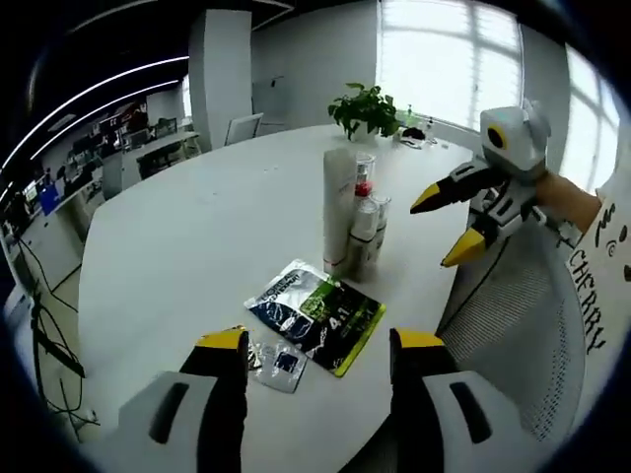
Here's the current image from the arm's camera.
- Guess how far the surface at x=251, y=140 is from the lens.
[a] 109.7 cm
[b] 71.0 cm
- a
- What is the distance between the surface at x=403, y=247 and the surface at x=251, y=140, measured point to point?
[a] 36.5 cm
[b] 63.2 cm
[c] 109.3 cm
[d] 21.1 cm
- c
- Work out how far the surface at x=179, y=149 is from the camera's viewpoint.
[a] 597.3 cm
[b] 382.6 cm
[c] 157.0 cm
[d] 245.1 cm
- d
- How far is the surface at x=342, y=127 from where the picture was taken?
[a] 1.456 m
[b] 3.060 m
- a
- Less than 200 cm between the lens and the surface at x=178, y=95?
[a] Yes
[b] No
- b
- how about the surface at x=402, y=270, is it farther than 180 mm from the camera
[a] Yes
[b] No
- a
